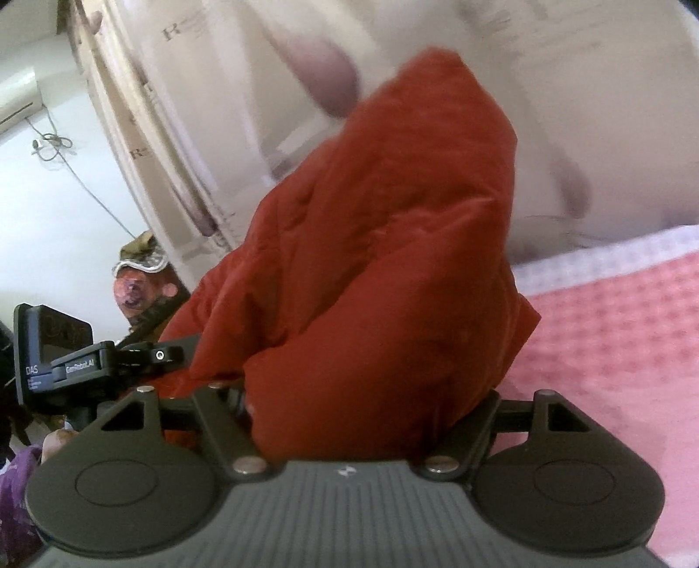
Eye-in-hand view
The depth of the spot at pixel (140,287) is 108 cm.
Comparing the spot at pixel (485,29) with the spot at pixel (229,113), the object at greater depth is the spot at pixel (229,113).
The estimated distance from the spot at pixel (127,286) to the spot at pixel (485,29) is 130 cm.
From the camera, the spot at pixel (127,286) is more distant than the spot at pixel (390,60) by 73 cm.
The camera depth at the spot at pixel (74,298) is 119 cm.
